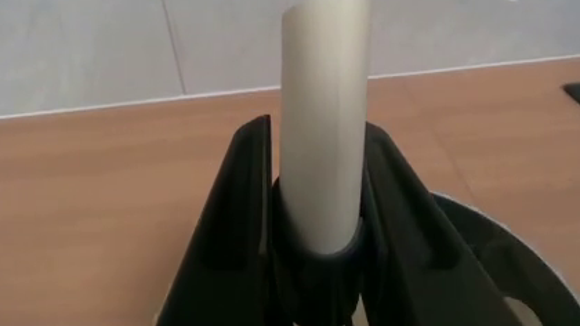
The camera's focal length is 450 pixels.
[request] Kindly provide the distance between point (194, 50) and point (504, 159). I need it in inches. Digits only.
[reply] 16.2
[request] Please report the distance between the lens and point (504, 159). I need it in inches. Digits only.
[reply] 19.9
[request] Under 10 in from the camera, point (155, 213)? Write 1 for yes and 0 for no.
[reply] 0
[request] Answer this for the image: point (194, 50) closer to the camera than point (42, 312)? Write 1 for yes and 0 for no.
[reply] 0
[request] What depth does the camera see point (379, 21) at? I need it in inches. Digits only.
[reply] 23.6
